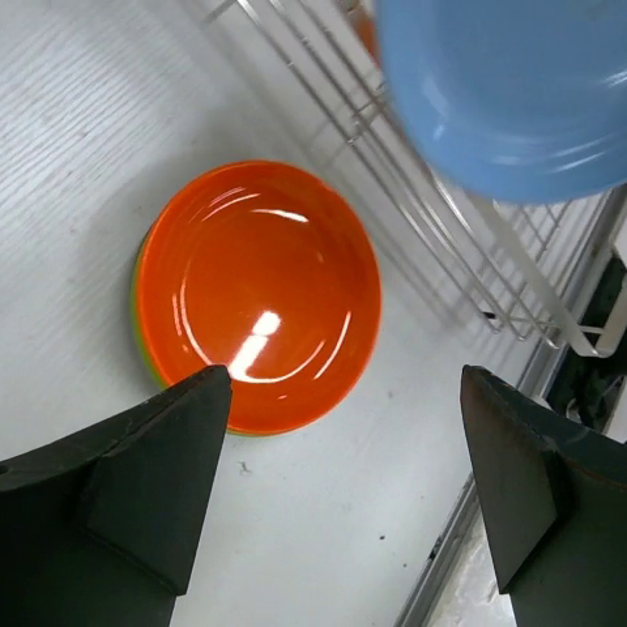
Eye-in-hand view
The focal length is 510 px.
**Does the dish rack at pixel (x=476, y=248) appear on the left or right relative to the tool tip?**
right

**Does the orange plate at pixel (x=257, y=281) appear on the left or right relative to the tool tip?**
left

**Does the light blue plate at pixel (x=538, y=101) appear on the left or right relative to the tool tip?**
right

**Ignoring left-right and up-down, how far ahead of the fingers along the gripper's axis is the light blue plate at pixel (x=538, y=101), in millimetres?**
140 millimetres

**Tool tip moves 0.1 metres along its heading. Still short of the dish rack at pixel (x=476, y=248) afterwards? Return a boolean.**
true

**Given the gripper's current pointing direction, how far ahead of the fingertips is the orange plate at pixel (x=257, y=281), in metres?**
0.125 metres

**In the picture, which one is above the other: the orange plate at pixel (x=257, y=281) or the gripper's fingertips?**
the orange plate at pixel (x=257, y=281)

